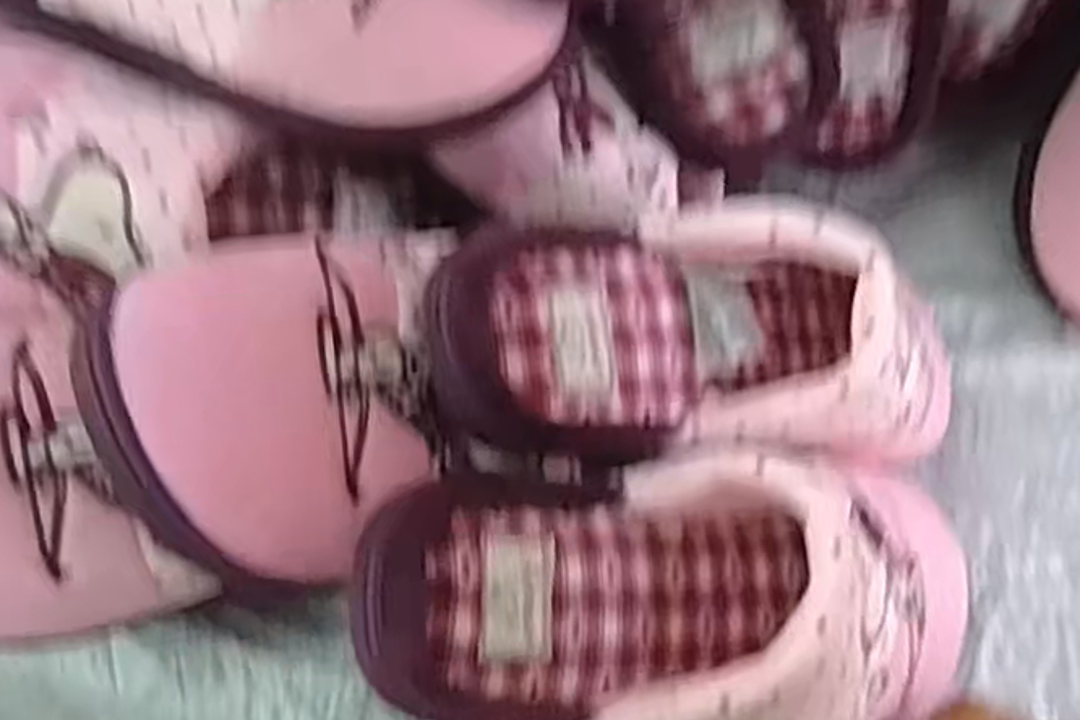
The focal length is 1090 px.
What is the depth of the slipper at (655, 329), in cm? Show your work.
Opposite edges: (423, 332), (939, 332)
Real size across the line of sight ≈ 17.0 cm
Size in pixels = 939 - 423 = 516 px
Distance from the camera = focal length · real size / size in pixels = 1090 · 17.0 / 516 = 35.9 cm
